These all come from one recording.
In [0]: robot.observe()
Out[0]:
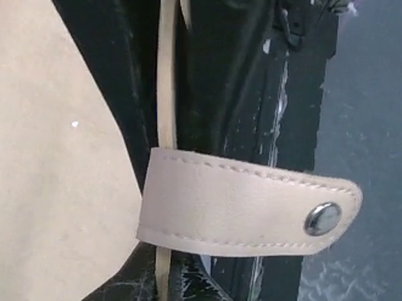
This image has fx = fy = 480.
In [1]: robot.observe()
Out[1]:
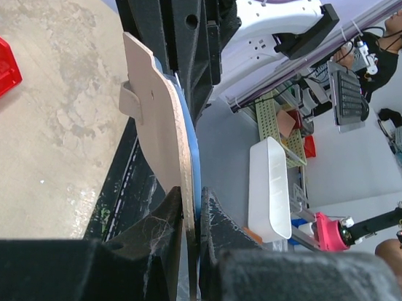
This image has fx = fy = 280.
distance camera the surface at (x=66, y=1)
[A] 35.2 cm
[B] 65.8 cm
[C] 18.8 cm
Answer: B
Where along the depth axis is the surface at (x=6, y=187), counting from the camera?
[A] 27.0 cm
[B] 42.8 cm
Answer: B
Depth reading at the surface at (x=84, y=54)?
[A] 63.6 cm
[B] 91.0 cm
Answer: A
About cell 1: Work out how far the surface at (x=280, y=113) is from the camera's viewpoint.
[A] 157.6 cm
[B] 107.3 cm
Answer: B
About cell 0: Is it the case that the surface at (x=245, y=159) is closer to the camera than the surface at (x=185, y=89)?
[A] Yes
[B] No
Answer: B
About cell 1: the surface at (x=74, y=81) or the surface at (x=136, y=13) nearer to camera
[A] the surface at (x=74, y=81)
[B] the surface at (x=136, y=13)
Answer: B
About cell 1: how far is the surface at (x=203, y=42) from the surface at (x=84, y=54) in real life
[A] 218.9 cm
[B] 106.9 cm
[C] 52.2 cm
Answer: C
